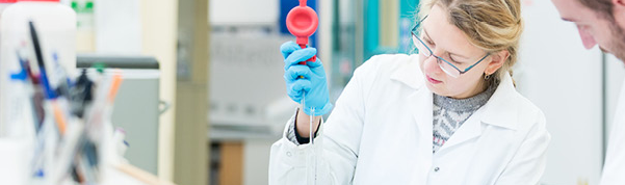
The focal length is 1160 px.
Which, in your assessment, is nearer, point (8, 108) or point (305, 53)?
point (8, 108)

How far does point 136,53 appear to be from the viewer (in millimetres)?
4812

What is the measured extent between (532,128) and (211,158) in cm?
497

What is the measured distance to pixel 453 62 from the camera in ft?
6.97

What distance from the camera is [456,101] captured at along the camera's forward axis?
7.48 ft

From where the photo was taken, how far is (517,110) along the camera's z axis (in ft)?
7.23

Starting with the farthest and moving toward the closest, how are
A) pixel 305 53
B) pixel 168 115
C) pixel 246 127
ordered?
1. pixel 246 127
2. pixel 168 115
3. pixel 305 53

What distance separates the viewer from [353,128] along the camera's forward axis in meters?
2.38

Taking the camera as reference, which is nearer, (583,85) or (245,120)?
(583,85)

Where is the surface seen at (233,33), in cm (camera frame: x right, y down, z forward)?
(-48, -36, 712)

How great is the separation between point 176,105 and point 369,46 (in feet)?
3.27

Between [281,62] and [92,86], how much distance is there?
584 centimetres

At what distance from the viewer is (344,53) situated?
245 inches

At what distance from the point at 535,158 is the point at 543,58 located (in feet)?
7.37

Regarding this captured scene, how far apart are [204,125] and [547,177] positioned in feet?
6.76

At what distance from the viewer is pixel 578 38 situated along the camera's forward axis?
3993mm

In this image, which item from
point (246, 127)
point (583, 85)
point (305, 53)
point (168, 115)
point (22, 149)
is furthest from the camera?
point (246, 127)

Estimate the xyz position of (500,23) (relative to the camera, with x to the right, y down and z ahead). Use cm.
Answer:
(34, -13, 211)

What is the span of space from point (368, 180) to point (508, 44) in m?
0.40

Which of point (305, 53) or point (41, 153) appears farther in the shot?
point (305, 53)

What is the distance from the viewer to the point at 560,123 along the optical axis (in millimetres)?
4237

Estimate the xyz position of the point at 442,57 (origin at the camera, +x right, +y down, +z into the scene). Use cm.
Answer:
(24, -6, 212)

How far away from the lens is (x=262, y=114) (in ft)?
23.2
